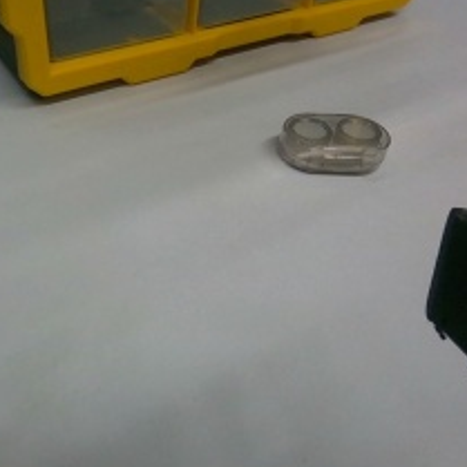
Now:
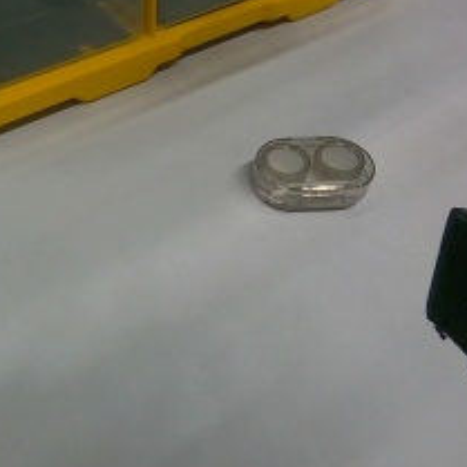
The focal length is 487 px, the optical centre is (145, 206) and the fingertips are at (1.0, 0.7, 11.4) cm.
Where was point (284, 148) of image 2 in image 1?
[309, 121]
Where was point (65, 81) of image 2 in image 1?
[116, 61]
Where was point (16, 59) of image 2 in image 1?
[76, 36]
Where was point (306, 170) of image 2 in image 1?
[328, 137]
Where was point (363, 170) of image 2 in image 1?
[379, 140]
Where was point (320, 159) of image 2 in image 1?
[341, 130]
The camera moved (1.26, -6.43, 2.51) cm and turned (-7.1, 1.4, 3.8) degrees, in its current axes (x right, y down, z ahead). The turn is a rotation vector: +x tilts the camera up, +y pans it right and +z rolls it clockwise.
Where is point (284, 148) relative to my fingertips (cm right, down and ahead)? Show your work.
Same point in image 1: (309, 121)
Lens distortion: small
Without the rotation = (309, 121) rotated by (7.1, -1.4, -3.8) degrees = (293, 47)
Disparity in y = 47 - 148 = -101 px
Pixels from centre = 47 - 206 = -159 px
Depth = (focal length * move down - pixels from centre * move ahead) / disparity = (487 * (-6.43) - (-159) * 2.51) / (-101) = (-3131.41 - (-399.09)) / (-101) = -2732.32 / (-101) = 27.1 cm
Right of the camera = (x - centre x) * depth / focal length = (284 - 145) * 27.1 / 487 = 7.7 cm
Down from the camera = (y - centre y) * depth / focal length = (148 - 206) * 27.1 / 487 = -3.2 cm
From the fingertips = (right, down, depth) - fingertips = (7.7, -3.2, 27.1) - (1.0, 0.7, 11.4) = (6.7, -3.9, 15.7) cm
Would closing now pinch that exact spot? no
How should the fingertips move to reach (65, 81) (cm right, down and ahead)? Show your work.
Same point in image 1: (116, 61)
Lens distortion: small
Without the rotation = (116, 61) rotated by (7.1, -1.4, -3.8) degrees = (90, -5)
Disparity in y = -5 - 81 = -86 px
Pixels from centre = -5 - 206 = -211 px
Depth = (focal length * move down - pixels from centre * move ahead) / disparity = (487 * (-6.43) - (-211) * 2.51) / (-86) = (-3131.41 - (-529.61)) / (-86) = -2601.8 / (-86) = 30.3 cm
Right of the camera = (x - centre x) * depth / focal length = (65 - 145) * 30.3 / 487 = -5.0 cm
Down from the camera = (y - centre y) * depth / focal length = (81 - 206) * 30.3 / 487 = -7.8 cm
From the fingertips = (right, down, depth) - fingertips = (-5.0, -7.8, 30.3) - (1.0, 0.7, 11.4) = (-6.0, -8.5, 18.9) cm
Would closing now pinch that exact spot? no
